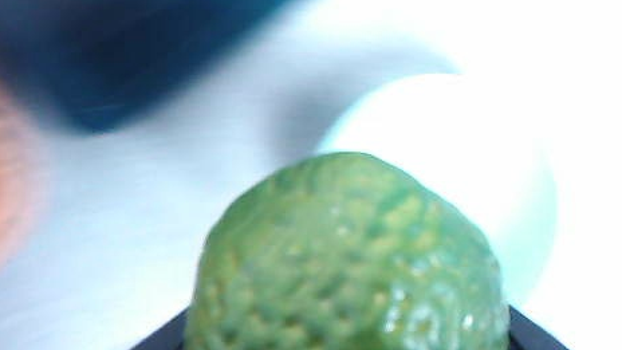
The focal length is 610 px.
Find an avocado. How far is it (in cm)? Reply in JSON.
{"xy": [346, 325], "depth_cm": 7.4}
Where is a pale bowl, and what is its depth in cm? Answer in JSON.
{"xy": [473, 161], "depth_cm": 32.7}
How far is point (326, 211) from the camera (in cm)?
8.2
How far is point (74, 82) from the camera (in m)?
0.277
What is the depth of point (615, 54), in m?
0.355
